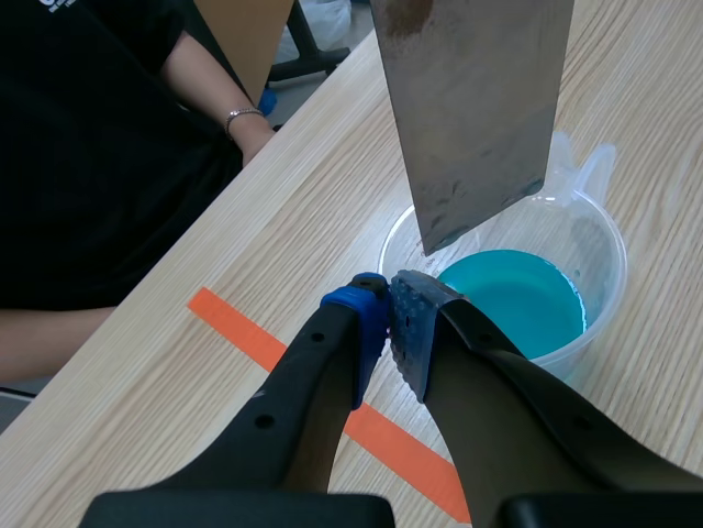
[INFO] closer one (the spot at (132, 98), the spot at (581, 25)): spot at (581, 25)
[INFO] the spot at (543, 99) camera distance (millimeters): 100
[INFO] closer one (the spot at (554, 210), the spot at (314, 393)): spot at (314, 393)
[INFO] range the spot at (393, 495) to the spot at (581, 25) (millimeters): 389
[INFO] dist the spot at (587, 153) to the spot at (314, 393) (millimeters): 290
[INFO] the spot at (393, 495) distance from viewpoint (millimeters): 219
